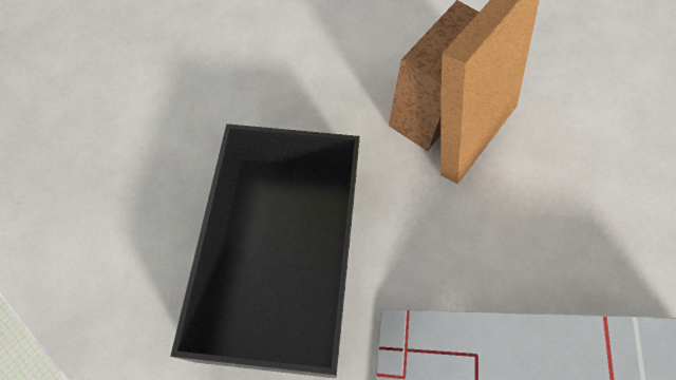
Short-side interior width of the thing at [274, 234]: 72 millimeters
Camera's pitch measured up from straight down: 24 degrees
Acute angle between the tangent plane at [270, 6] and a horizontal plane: 0 degrees
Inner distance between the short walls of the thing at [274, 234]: 121 millimeters
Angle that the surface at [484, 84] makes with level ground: 77 degrees
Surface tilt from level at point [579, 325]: 28 degrees
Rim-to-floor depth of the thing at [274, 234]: 38 millimeters
